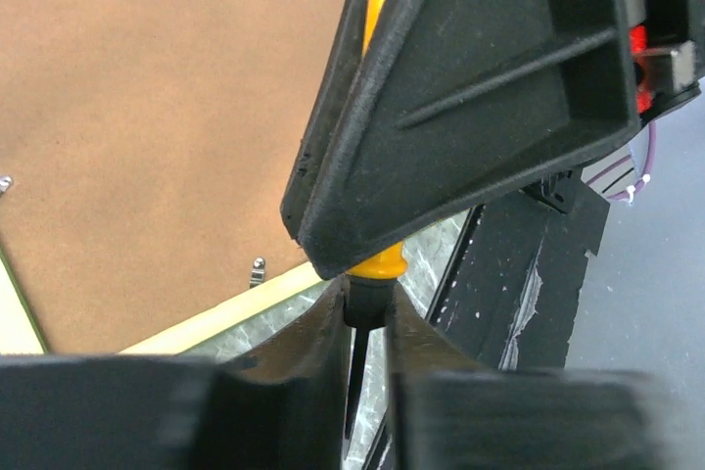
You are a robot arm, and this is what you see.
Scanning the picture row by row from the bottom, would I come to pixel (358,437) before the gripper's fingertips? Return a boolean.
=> True
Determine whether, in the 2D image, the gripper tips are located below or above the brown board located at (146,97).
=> Below
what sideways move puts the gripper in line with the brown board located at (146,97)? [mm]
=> 153 mm to the left
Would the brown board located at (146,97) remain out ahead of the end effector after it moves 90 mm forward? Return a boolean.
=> True
